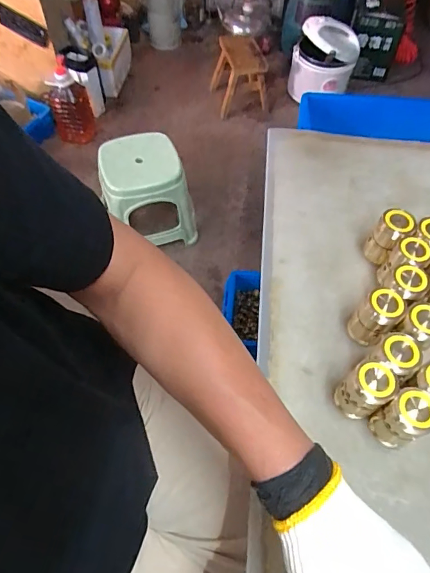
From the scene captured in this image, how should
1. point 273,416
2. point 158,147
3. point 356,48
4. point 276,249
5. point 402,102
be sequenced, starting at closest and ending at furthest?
point 273,416, point 276,249, point 402,102, point 158,147, point 356,48

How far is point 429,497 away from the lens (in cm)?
36.8

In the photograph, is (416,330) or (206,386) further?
(416,330)

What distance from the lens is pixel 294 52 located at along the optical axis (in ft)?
6.322

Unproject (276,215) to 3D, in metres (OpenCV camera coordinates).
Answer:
(0.082, -0.094, 0.549)

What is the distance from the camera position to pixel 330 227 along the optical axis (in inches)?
21.18

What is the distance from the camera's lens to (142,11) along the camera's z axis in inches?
80.12

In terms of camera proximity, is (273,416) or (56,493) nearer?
(273,416)

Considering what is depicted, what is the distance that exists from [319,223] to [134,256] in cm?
29.7

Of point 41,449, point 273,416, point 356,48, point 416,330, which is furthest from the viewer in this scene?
point 356,48

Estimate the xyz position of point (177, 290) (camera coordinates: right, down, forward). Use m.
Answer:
(-0.030, 0.003, 0.334)

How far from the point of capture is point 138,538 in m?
0.439

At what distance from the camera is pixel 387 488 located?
0.373m

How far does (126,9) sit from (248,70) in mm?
829

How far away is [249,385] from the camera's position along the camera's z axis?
1.007 ft

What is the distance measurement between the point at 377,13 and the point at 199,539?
86.10 inches

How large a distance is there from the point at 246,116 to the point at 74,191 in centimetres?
182.2

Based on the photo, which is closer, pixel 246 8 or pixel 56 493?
pixel 56 493

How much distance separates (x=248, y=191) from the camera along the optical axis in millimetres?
1716

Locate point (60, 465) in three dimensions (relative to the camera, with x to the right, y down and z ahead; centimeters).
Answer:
(-13.7, 15.8, 36.5)

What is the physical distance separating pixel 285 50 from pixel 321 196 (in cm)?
185.6

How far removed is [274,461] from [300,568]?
0.063 m

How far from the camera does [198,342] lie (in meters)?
0.319
